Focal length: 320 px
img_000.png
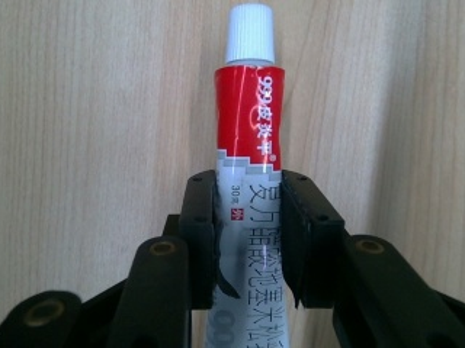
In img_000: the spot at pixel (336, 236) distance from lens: 2.9in
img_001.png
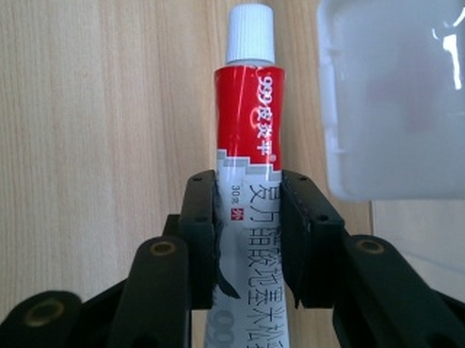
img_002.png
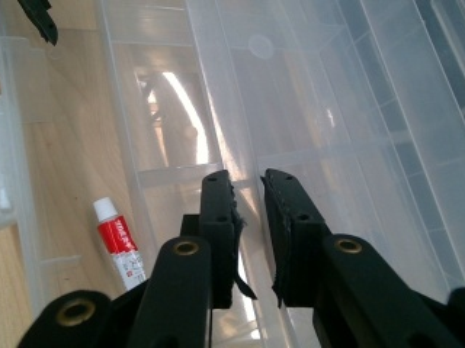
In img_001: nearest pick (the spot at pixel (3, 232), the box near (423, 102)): the box near (423, 102)
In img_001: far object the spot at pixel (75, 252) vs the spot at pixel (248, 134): the spot at pixel (75, 252)
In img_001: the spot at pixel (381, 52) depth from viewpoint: 3.7in
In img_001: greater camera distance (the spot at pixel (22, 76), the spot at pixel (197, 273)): the spot at pixel (22, 76)
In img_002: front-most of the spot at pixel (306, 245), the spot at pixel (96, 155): the spot at pixel (306, 245)
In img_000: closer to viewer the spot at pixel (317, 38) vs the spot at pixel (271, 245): the spot at pixel (271, 245)
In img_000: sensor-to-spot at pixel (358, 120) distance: 4.5in
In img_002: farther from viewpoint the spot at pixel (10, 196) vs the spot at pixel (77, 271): the spot at pixel (77, 271)
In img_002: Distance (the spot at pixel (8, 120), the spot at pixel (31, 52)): 2.0in
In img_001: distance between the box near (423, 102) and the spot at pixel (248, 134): 1.8in
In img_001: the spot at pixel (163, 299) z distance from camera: 2.2in
